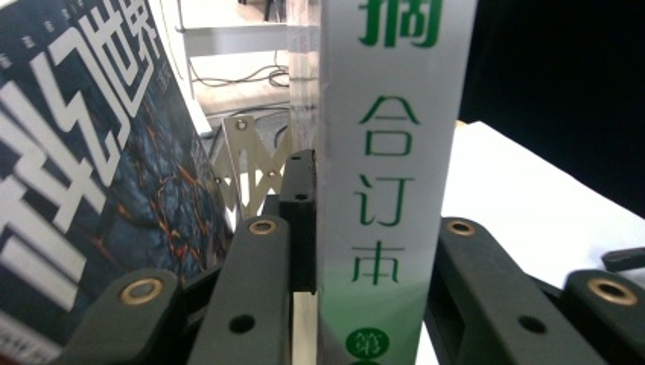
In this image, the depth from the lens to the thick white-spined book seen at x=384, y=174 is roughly 0.06 m.
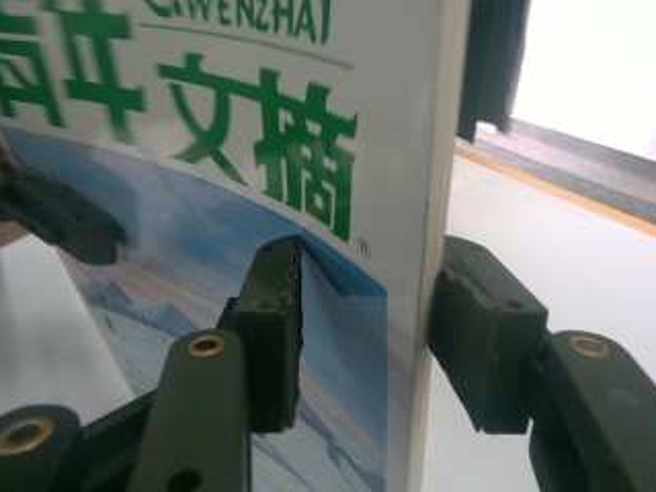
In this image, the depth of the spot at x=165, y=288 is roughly 0.18 m.
